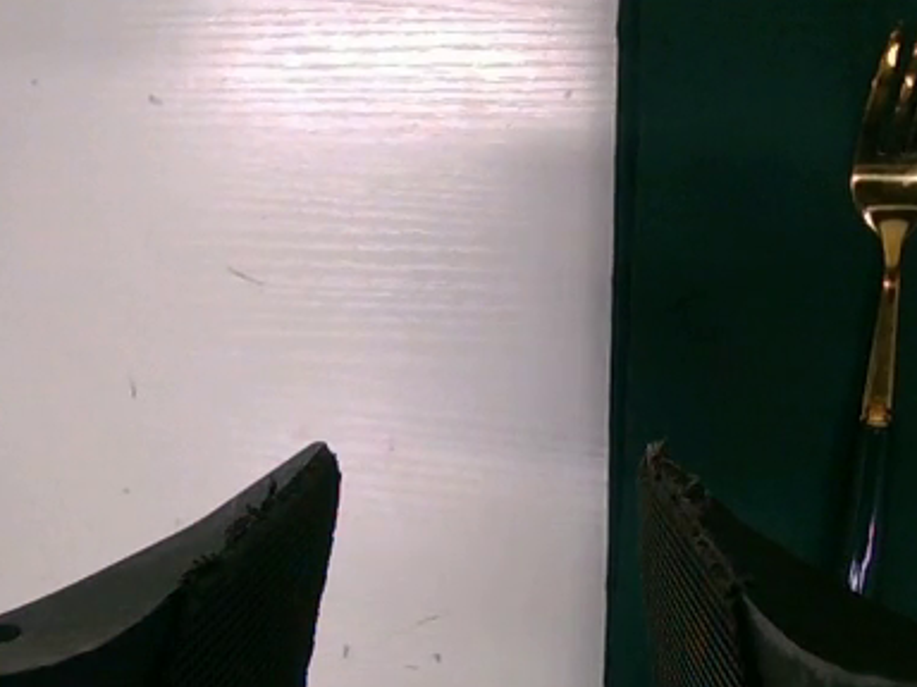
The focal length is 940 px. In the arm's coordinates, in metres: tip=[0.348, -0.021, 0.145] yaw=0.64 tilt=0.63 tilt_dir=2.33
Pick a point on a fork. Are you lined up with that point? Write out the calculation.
Fork: at (908, 130)
Where the gripper would land if it went straight down: (541, 297)
Offset right in the picture ≈ 0.096 m
Offset up in the picture ≈ 0.049 m
Picture right, in the arm's axes = (cos(yaw), sin(yaw)) = (cos(0.64), sin(0.64)) = (0.802, 0.597)
Picture up, in the arm's axes = (-sin(yaw), cos(yaw)) = (-0.597, 0.802)
Move = offset right × picture right + offset up × picture up = 0.096 × (0.802, 0.597) + 0.049 × (-0.597, 0.802) = (0.048, 0.097) m
Target = tip + move = (0.348, -0.021) + (0.048, 0.097) = (0.396, 0.076) m
Distance to move = √(0.048² + 0.097²) = 0.108 m
Lined up (within 0.02 m)? 0.108 ≥ 0.02, so no
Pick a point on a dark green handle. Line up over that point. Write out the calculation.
Dark green handle: at (870, 463)
Where the gripper would land if it went straight down: (541, 297)
Offset right in the picture ≈ 0.096 m
Offset up in the picture ≈ -0.045 m
Picture right, in the arm's axes = (cos(yaw), sin(yaw)) = (cos(0.64), sin(0.64)) = (0.802, 0.597)
Picture up, in the arm's axes = (-sin(yaw), cos(yaw)) = (-0.597, 0.802)
Move = offset right × picture right + offset up × picture up = 0.096 × (0.802, 0.597) + (-0.045) × (-0.597, 0.802) = (0.104, 0.021) m
Target = tip + move = (0.348, -0.021) + (0.104, 0.021) = (0.452, 0.000) m
Distance to move = √(0.104² + 0.021²) = 0.106 m
Lined up to begin with (within 0.02 m)? 0.106 ≥ 0.02, so no
